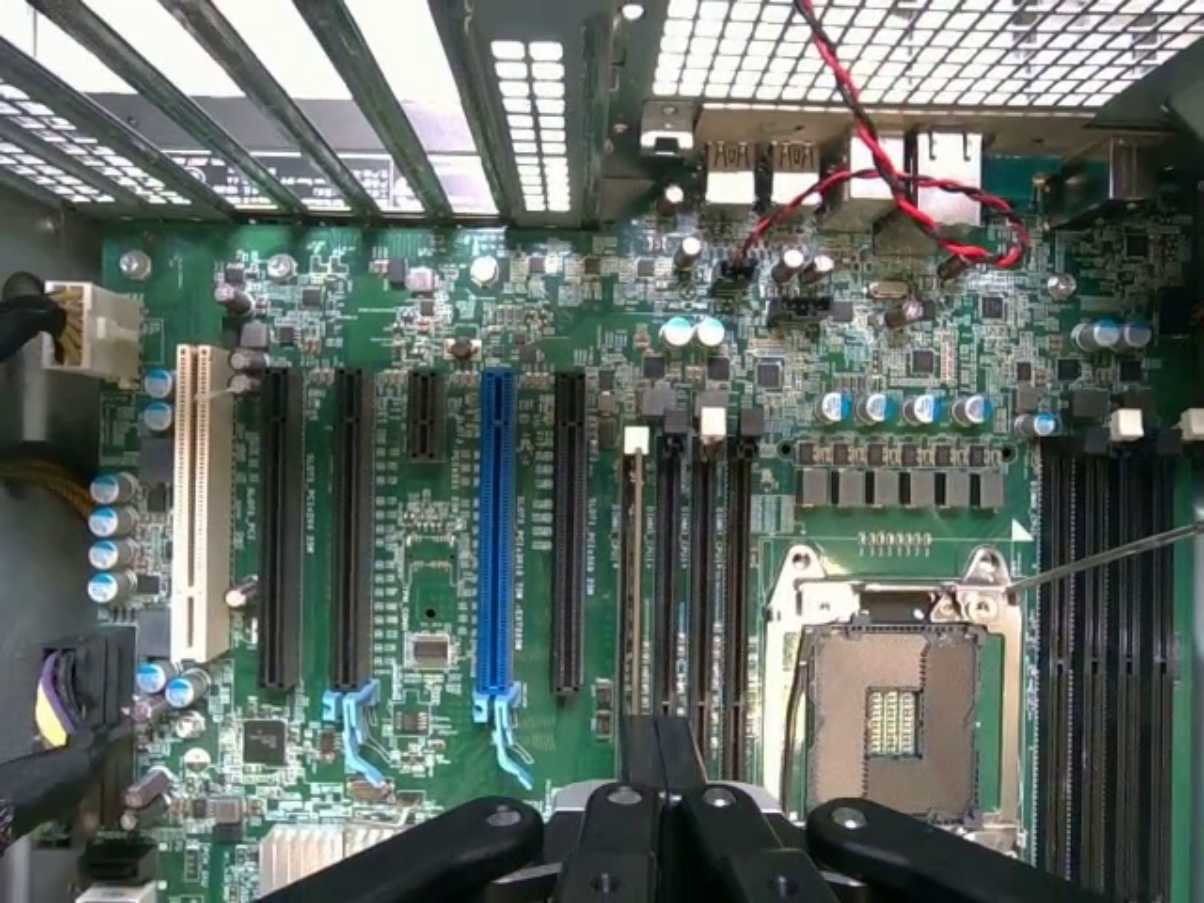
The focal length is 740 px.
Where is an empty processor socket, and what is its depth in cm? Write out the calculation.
Pixel: (896, 708)
Edges: (809, 724), (973, 724)
Apparent size = 973 - 809 = 164 px
Physical size ~ 4.8 cm
Depth = focal length * physical size / apparent size = 740 * 4.8 / 164 = 21.7 cm
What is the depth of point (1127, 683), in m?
0.217
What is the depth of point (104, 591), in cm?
20.3
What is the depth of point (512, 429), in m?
0.209
